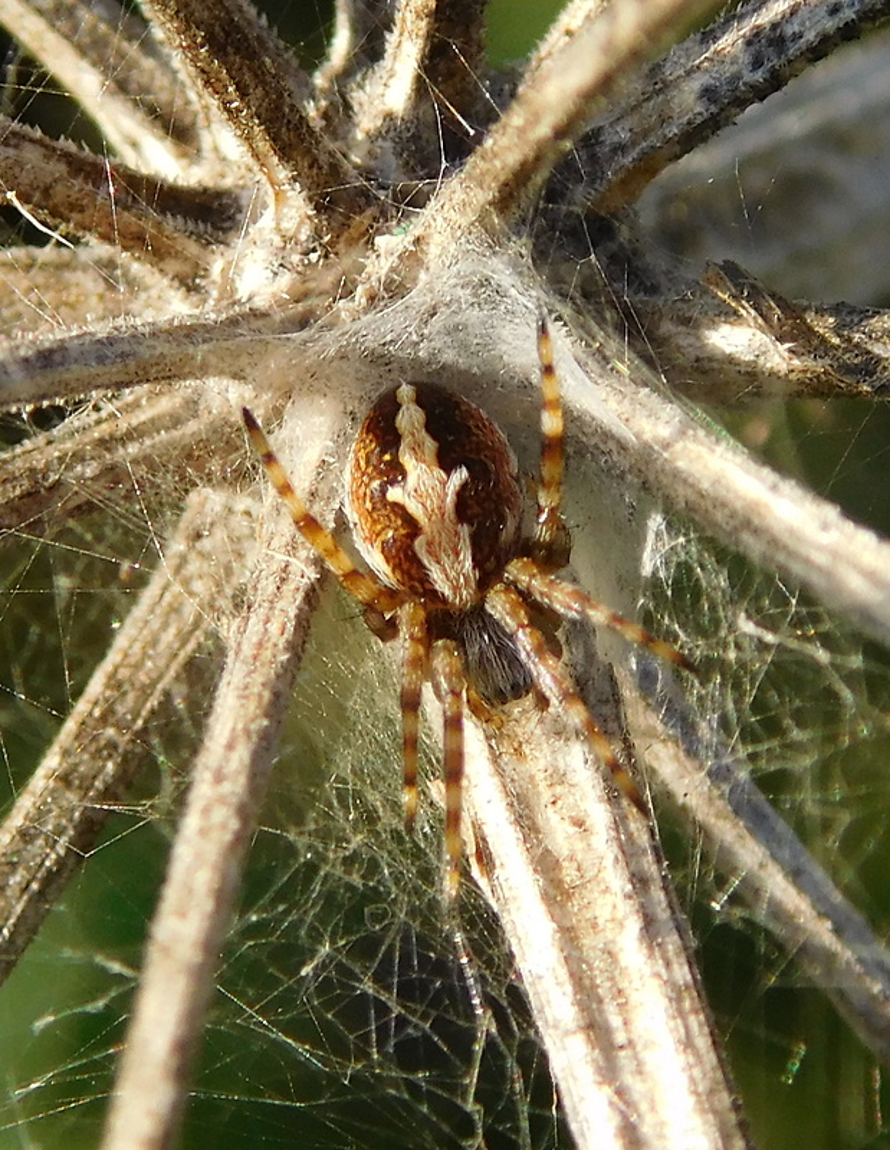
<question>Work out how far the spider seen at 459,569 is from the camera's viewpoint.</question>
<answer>That's 2.0 in.</answer>
